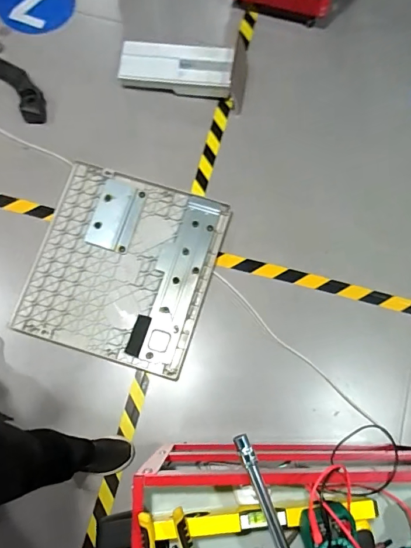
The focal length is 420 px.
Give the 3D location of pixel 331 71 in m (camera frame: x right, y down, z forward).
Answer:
(0.419, -0.660, 1.501)

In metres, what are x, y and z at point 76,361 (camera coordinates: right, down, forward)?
(-0.391, 0.269, 1.231)

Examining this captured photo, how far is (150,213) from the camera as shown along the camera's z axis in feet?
4.529

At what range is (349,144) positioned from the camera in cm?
144.0

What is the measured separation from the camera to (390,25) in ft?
5.773

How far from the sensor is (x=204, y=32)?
5.784 ft

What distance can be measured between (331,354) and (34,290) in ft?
3.084

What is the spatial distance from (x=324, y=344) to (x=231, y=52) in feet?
3.271

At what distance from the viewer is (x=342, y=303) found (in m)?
1.303

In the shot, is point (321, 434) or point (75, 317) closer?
point (321, 434)

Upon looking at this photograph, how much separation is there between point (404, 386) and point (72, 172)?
4.025ft

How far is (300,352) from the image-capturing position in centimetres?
127.3

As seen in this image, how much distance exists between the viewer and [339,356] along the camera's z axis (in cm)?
125.0

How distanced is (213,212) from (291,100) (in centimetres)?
49.3

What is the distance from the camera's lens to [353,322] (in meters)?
1.275

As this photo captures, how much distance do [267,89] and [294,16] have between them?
0.929ft

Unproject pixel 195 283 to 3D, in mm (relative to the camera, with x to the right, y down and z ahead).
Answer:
(-31, 36, 1297)

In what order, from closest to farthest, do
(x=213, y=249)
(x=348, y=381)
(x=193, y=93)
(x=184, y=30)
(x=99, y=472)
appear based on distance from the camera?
(x=99, y=472) → (x=348, y=381) → (x=213, y=249) → (x=193, y=93) → (x=184, y=30)

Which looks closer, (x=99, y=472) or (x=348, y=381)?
(x=99, y=472)

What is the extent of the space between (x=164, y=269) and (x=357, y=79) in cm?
89.0

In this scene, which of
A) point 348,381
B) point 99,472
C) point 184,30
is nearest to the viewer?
point 99,472

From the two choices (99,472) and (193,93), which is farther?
(193,93)

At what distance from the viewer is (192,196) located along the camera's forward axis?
1388 millimetres
